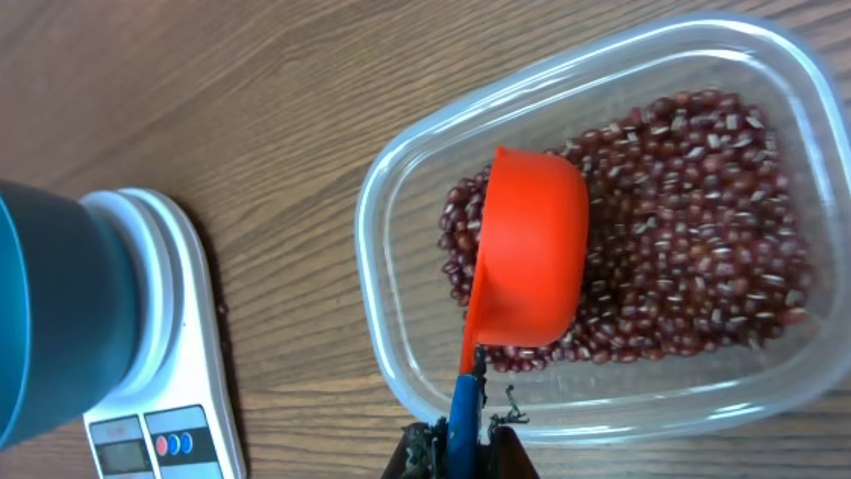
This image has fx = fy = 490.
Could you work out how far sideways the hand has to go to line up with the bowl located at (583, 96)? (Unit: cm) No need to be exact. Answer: For the bowl located at (583, 96): 3 cm right.
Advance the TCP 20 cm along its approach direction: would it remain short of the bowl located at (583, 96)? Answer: no
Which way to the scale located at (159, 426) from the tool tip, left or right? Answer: left
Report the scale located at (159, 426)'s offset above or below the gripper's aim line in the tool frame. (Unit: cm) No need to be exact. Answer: Move 17 cm down.
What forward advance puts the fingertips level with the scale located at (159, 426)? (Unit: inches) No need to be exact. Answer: 7 in or so.
